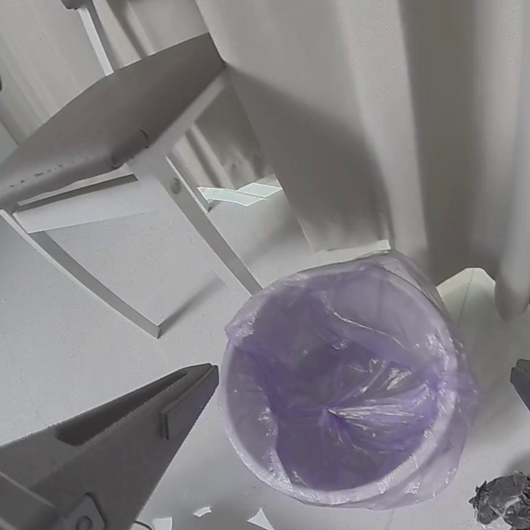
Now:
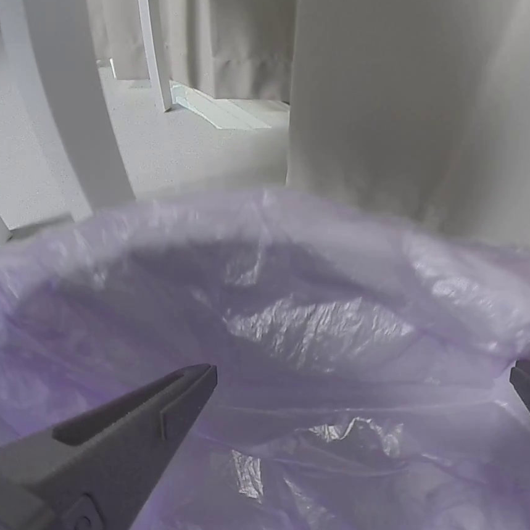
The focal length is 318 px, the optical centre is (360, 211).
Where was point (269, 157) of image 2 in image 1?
[288, 213]
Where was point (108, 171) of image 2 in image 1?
[246, 271]
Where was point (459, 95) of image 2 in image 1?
[360, 165]
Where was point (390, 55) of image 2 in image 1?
[321, 164]
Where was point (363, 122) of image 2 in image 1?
[325, 193]
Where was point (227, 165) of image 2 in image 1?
[266, 229]
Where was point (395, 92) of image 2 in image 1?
[331, 176]
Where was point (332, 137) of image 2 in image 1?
[315, 204]
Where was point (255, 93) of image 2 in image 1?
[259, 175]
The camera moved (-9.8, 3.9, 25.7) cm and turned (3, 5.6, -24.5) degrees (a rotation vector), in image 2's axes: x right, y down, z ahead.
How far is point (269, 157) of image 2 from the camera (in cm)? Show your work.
Same point in image 1: (288, 213)
Lens distortion: small
With the camera's turn undone = (288, 213) rotated by (-3, -5.6, 24.5) degrees = (258, 192)
Parallax in y = 192 - 157 = 35 px
Pixels from centre = 192 - 211 = -19 px
Depth = (focal length · move down - pixels from centre · move ahead) / parallax = (318 · 3.9 - (-19) · 25.7) / 35 = (1240.2 - (-488.3)) / 35 = 1728.5 / 35 = 49.4 cm
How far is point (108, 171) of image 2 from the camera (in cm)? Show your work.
Same point in image 1: (246, 271)
Lens distortion: too large to triangulate
Depth ≈ 11.6 cm
